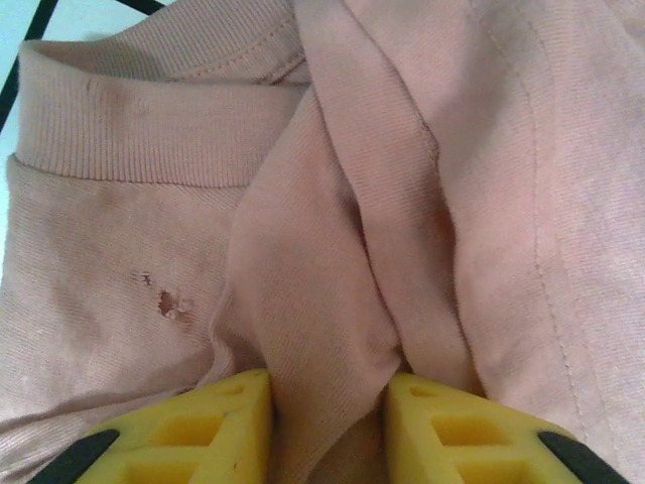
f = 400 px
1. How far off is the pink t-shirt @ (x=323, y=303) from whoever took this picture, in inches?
3.4
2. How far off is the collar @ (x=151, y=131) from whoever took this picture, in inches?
3.7
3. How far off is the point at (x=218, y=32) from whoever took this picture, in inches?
3.6
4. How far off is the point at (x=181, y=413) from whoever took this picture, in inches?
2.8
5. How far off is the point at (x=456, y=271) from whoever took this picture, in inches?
3.4
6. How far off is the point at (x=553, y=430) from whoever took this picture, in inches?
2.5
